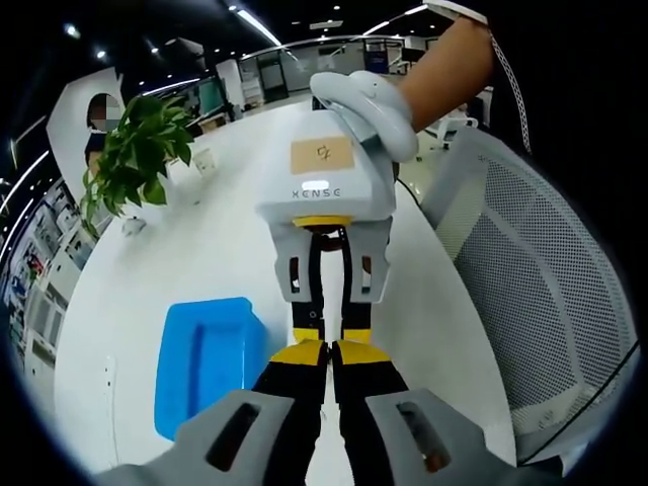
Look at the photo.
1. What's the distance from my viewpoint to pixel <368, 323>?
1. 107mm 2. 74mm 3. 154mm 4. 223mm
3.
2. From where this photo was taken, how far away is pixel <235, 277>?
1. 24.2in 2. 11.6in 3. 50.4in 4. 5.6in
2.
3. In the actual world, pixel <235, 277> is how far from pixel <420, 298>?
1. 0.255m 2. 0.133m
1.
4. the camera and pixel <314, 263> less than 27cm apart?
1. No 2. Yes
2.
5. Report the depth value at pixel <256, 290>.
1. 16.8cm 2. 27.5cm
2.
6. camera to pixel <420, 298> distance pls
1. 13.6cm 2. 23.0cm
2.
